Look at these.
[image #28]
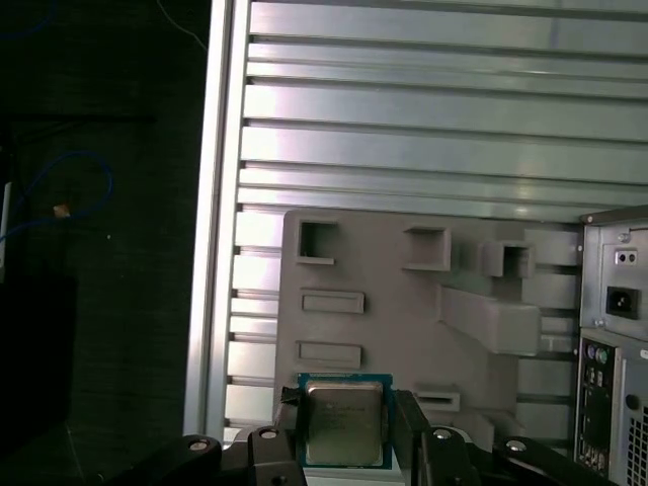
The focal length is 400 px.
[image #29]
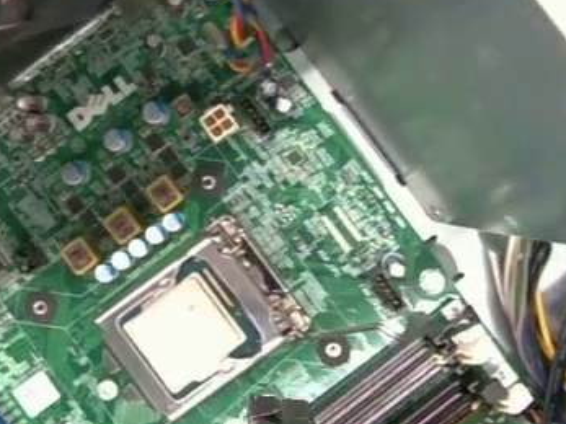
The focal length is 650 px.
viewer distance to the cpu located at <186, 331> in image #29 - 0.23m
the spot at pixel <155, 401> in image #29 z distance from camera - 0.23m
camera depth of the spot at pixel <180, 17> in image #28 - 1.25m
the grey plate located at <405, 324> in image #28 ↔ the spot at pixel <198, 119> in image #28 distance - 1.10m
